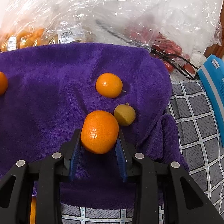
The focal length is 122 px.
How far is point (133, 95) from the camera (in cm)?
16.0
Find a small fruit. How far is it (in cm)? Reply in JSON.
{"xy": [124, 115], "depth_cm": 12.6}
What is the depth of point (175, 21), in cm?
20.5
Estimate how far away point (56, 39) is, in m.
0.205
